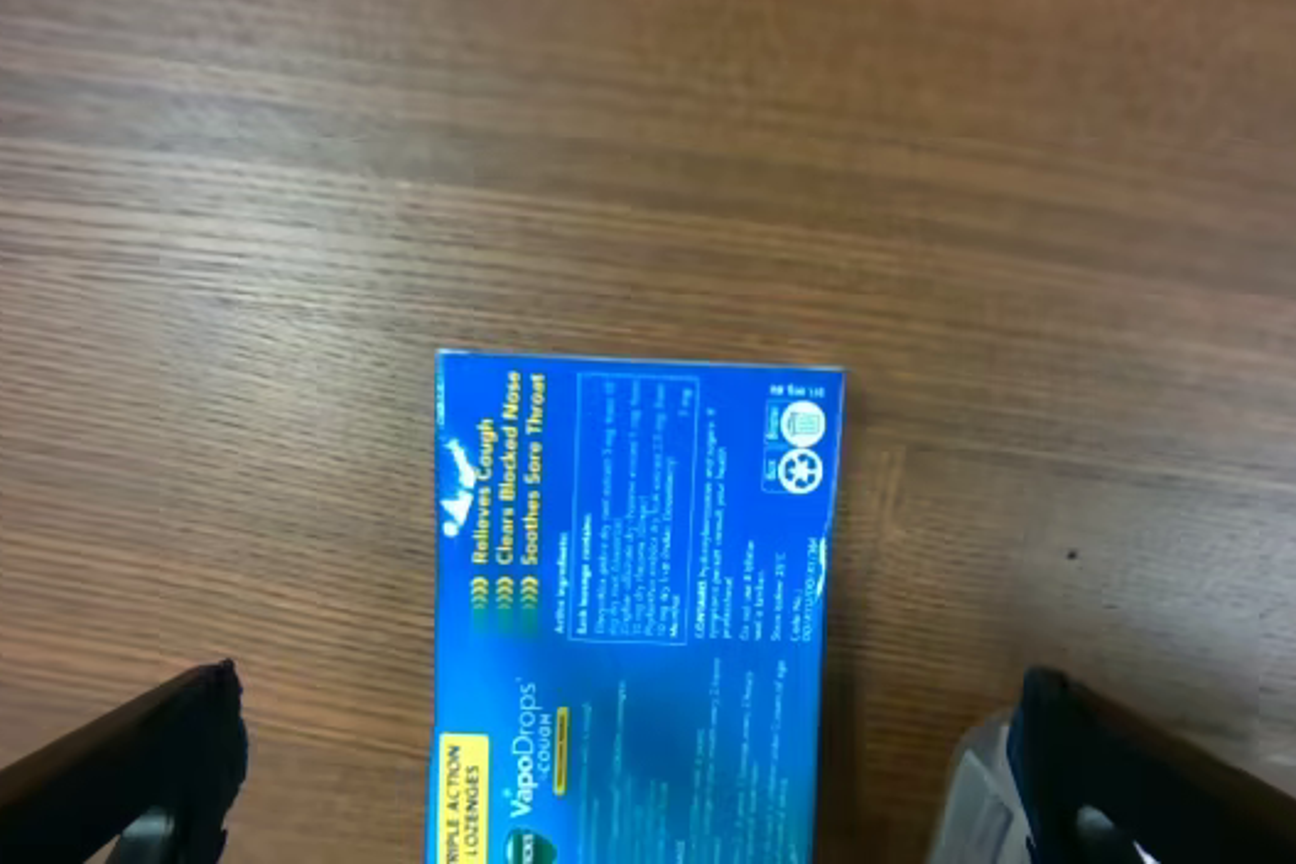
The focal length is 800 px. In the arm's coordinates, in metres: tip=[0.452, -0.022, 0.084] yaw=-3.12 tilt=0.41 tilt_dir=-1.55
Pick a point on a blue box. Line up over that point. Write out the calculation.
Blue box: at (639, 474)
Where the gripper would land: (629, 577)
Error right in the picture ≈ 0.002 m
Error up in the picture ≈ 0.021 m
Picture right, in the arm's axes = (cos(yaw), sin(yaw)) = (cos(-3.12), sin(-3.12)) = (-1.000, -0.022)
Picture up, in the arm's axes = (-sin(yaw), cos(yaw)) = (0.022, -1.000)
Move = error right × picture right + error up × picture up = 0.002 × (-1.000, -0.022) + 0.021 × (0.022, -1.000) = (-0.002, -0.021) m
New position = tip + move = (0.452, -0.022) + (-0.002, -0.021) = (0.450, -0.043) m
Distance to move = √((-0.002)² + (-0.021)²) = 0.021 m
Lined up to begin with (within 0.02 m)? 0.021 ≥ 0.02, so no
